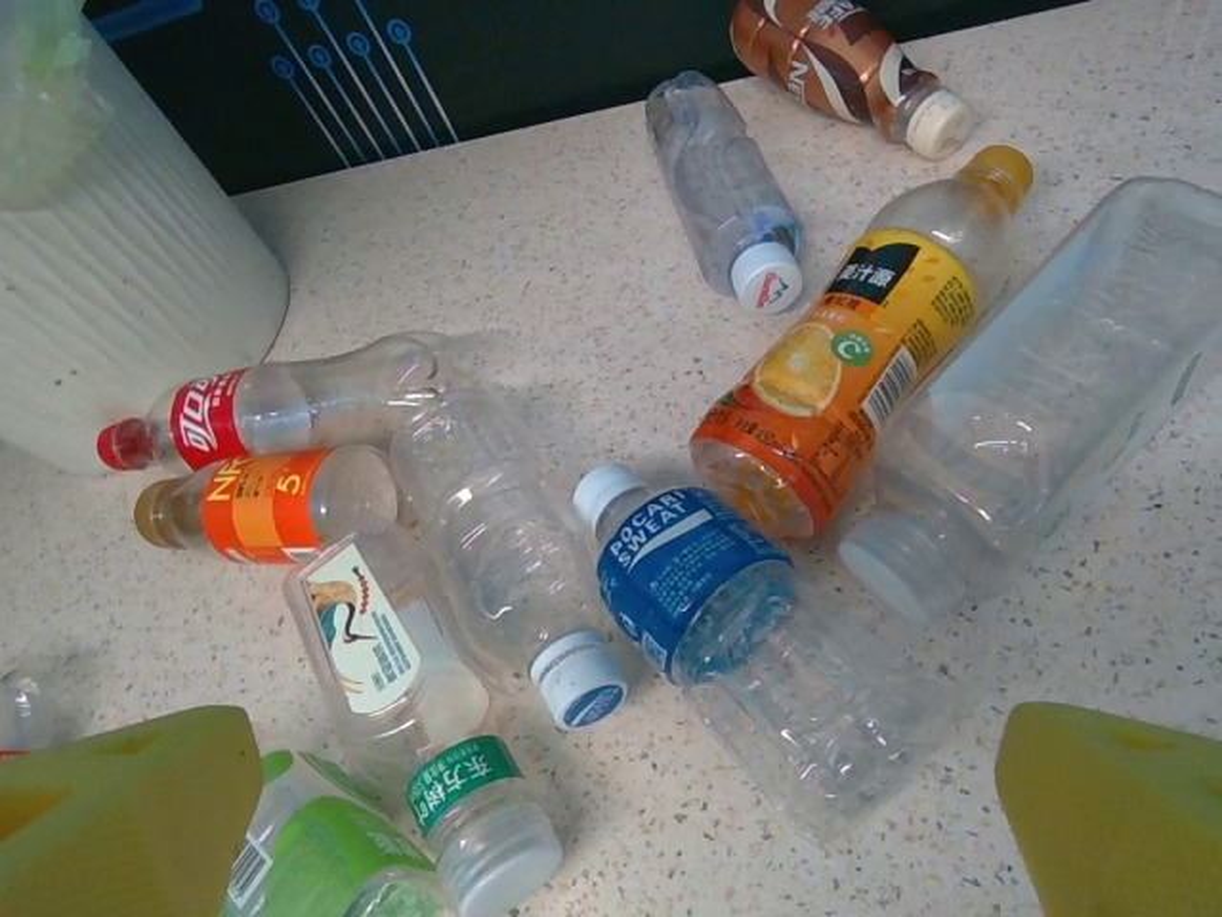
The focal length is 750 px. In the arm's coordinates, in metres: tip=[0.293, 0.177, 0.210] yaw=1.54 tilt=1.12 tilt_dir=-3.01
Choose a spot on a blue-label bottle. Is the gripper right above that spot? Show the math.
Blue-label bottle: pixel (697, 583)
Going straight down, the gripper lands at: (816, 908)
Error right in the image ~ -0.018 m
Error up in the image ~ 0.089 m
Image right, in the arm's axes = (cos(yaw), sin(yaw)) = (cos(1.54), sin(1.54)) = (0.031, 1.000)
Image up, in the arm's axes = (-sin(yaw), cos(yaw)) = (-1.000, 0.031)
Move = error right * image right + error up * image up = -0.018 * (0.031, 1.000) + 0.089 * (-1.000, 0.031) = (-0.090, -0.015) m
Goal = tip + move = (0.293, 0.177) + (-0.090, -0.015) = (0.203, 0.162) m
Distance to move = sqrt((-0.090)**2 + (-0.015)**2) = 0.091 m
Lined up (within 0.02 m)? 0.091 >= 0.02, so no
